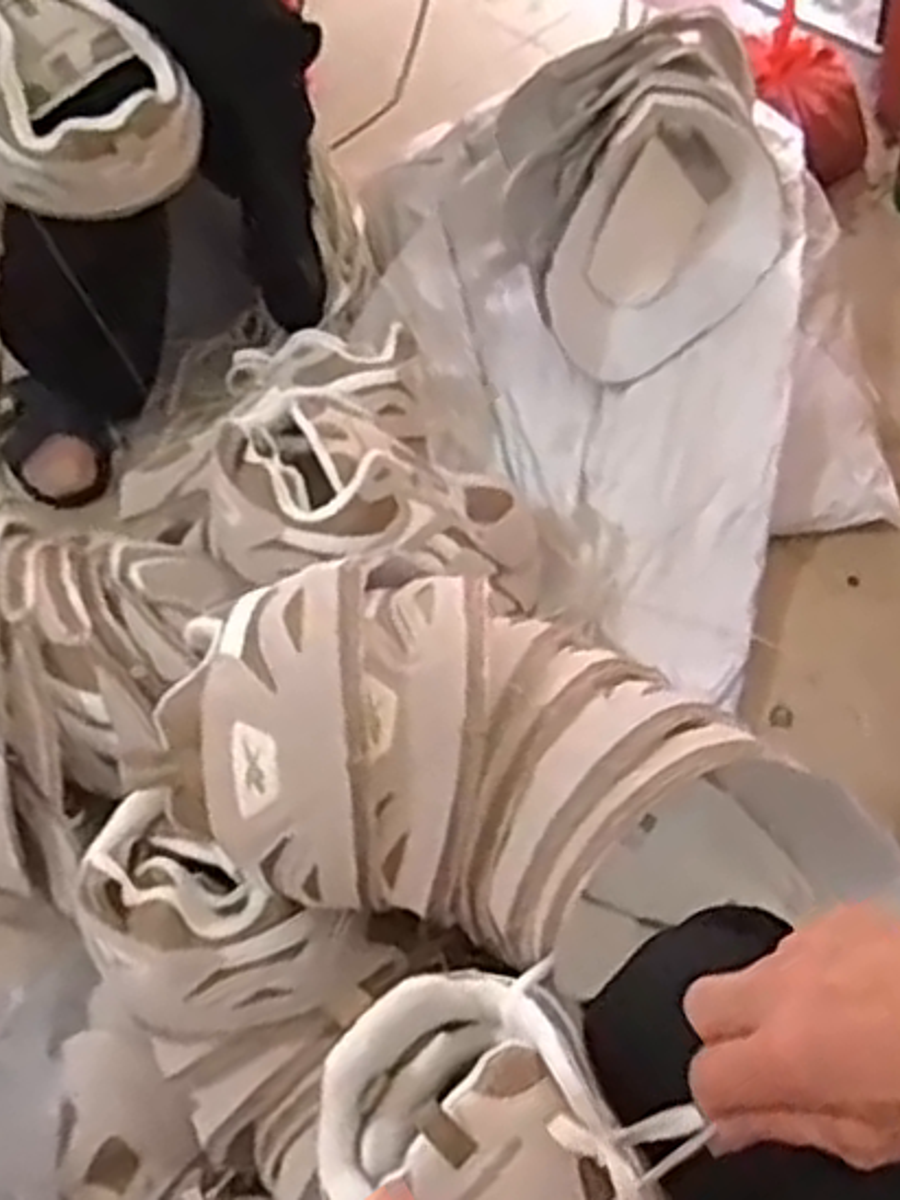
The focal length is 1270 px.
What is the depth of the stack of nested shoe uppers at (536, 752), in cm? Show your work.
Endpoints: (200, 667), (899, 913)
Physical span ≈ 36.3 cm
Span in pixels = sqrt((899 - 200)^2 + (913 - 667)^2) = 741 px
Depth = focal length * physical span / span in pixels = 1270 * 36.3 / 741 = 62.2 cm
